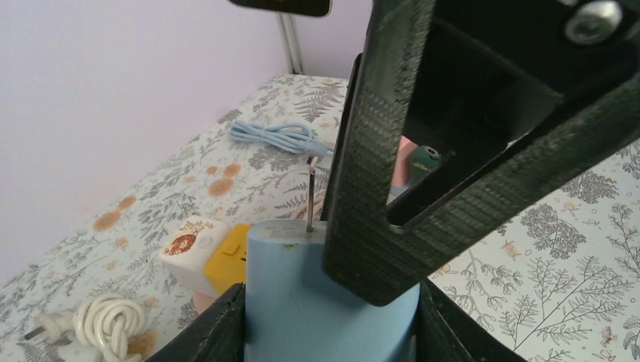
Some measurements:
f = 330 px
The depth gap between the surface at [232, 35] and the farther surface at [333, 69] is 5 inches.
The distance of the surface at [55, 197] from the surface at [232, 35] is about 16 inches.
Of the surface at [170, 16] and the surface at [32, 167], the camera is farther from the surface at [170, 16].
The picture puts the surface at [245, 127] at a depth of 23 inches.
